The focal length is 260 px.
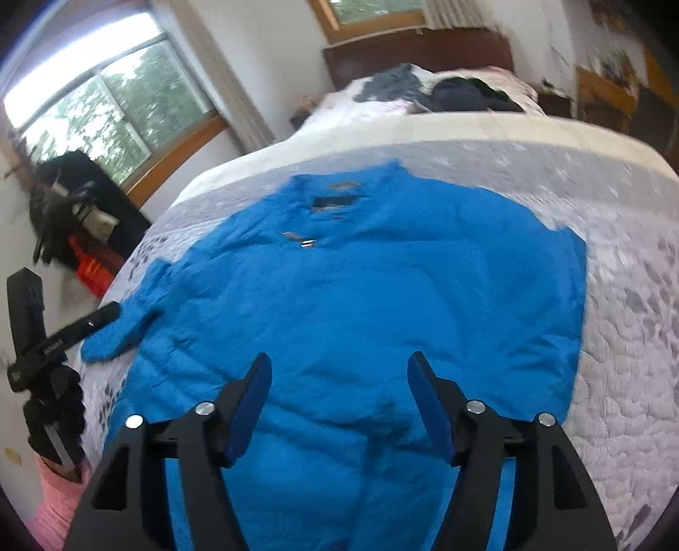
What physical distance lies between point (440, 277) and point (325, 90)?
9.548ft

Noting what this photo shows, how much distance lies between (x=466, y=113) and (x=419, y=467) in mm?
593

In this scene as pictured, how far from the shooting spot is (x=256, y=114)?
1721 millimetres

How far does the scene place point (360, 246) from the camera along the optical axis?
0.251m

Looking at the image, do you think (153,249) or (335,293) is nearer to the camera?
(335,293)

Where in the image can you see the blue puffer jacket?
(382, 305)

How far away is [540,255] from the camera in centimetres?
14.7

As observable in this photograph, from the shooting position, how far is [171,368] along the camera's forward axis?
0.777 feet

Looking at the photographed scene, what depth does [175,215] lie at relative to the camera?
60.1cm

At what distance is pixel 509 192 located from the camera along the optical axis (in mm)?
238

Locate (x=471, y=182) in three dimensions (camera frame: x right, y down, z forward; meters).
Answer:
(0.159, -0.128, 0.266)

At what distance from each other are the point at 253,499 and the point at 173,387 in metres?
0.154

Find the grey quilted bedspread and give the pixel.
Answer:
(628, 297)

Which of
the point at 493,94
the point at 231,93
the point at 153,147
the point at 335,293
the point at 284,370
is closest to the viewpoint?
the point at 284,370

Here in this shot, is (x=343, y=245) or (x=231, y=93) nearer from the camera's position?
(x=343, y=245)

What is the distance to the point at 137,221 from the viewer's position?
3.277 ft

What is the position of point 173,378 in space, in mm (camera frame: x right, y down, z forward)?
(-176, 95, 226)

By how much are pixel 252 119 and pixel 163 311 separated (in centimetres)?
205.3

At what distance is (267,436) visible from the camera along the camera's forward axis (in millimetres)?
162
